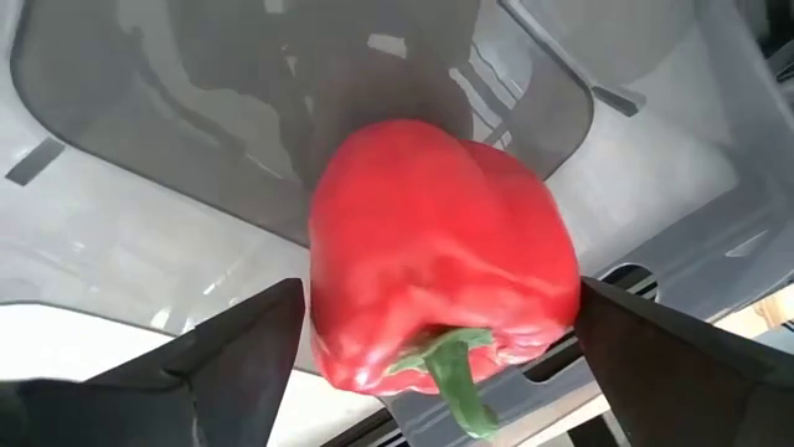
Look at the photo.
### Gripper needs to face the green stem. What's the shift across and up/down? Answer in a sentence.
The gripper is lined up with the green stem once it moves 0.1 inches to the right and 0.5 inches down.

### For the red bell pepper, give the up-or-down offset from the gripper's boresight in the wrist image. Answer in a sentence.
According to the wrist camera, the red bell pepper sits relative to the claw's center line at 0.7 inches up.

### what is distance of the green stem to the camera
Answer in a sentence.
The distance from the camera to the green stem is 3.7 inches.

